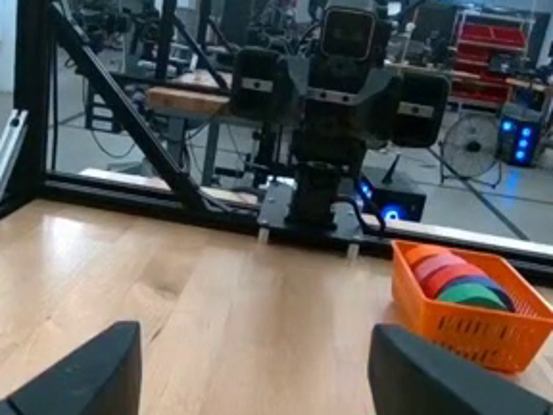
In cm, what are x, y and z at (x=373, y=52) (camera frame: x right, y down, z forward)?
(8.5, -13.8, 58.3)

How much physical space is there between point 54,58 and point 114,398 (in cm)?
72.9

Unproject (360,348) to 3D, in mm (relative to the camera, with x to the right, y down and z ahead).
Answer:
(68, 118, 523)

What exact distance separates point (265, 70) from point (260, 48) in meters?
0.020

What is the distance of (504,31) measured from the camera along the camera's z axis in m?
4.630

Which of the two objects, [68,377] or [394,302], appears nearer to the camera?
[68,377]

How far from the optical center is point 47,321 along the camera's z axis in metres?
0.473

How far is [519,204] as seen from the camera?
4.226 metres

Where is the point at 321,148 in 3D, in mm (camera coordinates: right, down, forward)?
(49, -66, 731)

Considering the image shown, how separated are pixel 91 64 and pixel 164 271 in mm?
279

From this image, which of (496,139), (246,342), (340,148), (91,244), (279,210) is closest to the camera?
(246,342)

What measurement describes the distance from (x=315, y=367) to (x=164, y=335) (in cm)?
12.2

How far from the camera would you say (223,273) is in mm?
628

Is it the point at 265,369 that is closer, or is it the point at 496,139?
the point at 265,369

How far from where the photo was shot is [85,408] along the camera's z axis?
2.72 inches

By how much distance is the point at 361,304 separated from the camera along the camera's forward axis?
0.613 metres

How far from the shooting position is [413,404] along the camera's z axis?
0.292 ft

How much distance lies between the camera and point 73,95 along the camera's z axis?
1.495 m

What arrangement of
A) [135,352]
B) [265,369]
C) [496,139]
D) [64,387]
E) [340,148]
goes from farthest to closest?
[496,139] → [340,148] → [265,369] → [135,352] → [64,387]

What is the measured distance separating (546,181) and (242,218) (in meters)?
4.715

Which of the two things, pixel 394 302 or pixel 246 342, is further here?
pixel 394 302

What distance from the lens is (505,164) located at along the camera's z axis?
506.9 centimetres

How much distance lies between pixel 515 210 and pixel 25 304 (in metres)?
3.922
